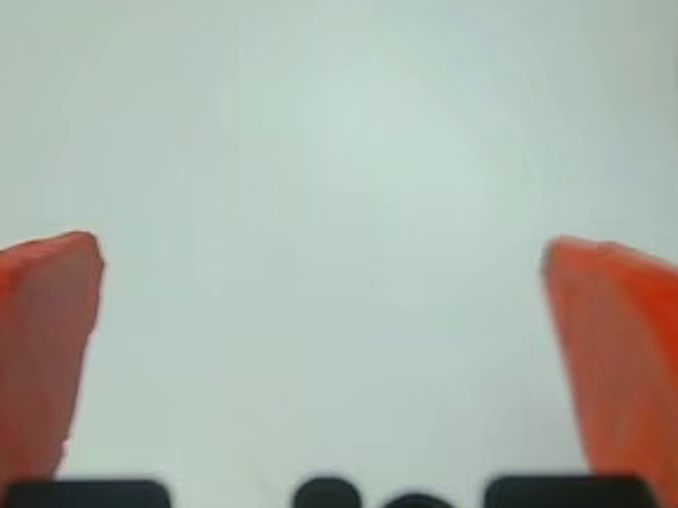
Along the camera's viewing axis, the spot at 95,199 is 29.9cm out.
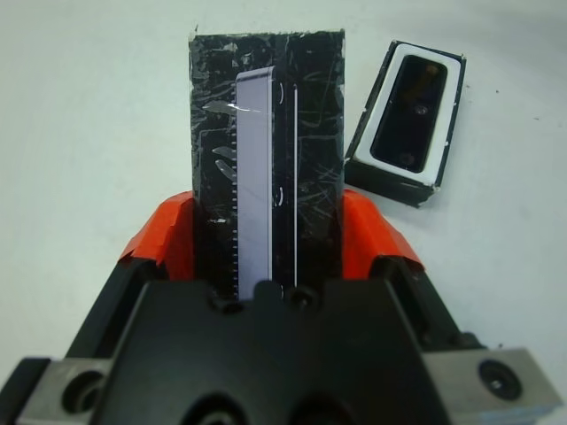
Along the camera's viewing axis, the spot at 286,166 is 10.5cm out.
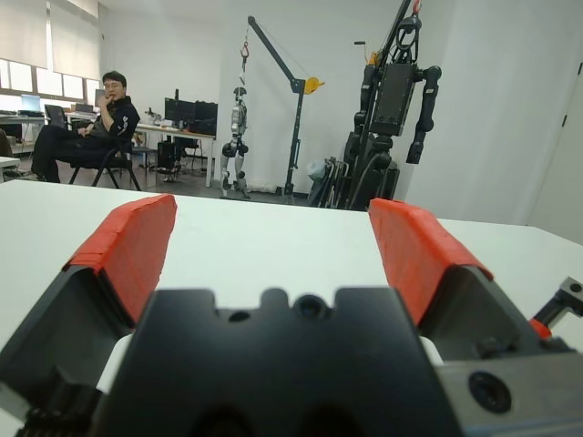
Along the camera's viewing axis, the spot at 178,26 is 379.2cm out.
